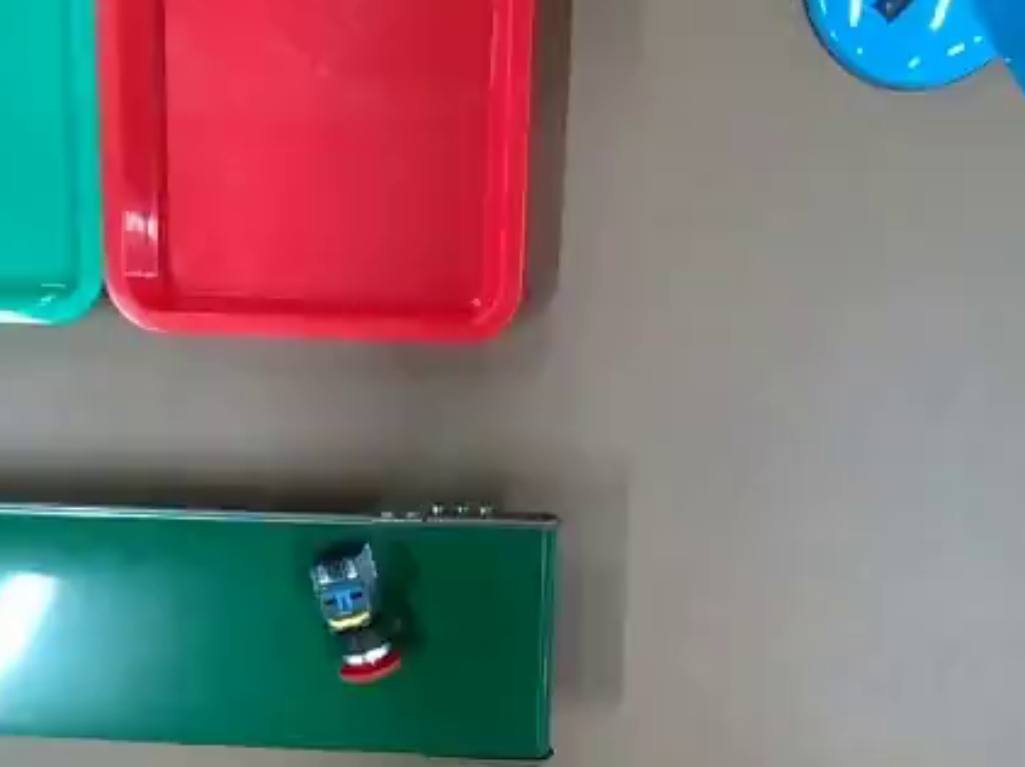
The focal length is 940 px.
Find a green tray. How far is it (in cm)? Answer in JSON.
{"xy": [69, 622], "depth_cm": 58.8}
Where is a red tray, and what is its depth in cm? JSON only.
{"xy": [316, 40], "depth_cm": 58.7}
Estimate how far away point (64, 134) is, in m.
0.602
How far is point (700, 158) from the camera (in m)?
0.594
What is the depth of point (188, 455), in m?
0.640
